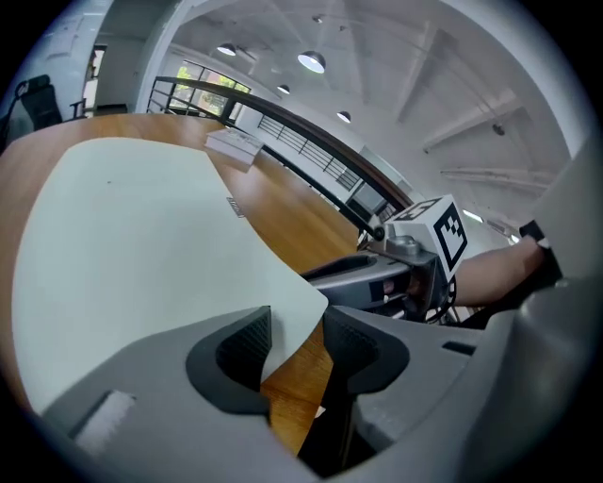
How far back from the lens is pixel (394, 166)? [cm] ~486.5 cm
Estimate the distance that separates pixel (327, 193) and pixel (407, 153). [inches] ~232.0 in
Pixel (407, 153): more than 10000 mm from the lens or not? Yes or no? No
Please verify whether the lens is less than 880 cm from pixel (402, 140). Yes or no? Yes
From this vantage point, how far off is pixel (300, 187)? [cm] ~51.4 cm
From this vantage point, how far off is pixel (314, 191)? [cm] ~56.0 cm
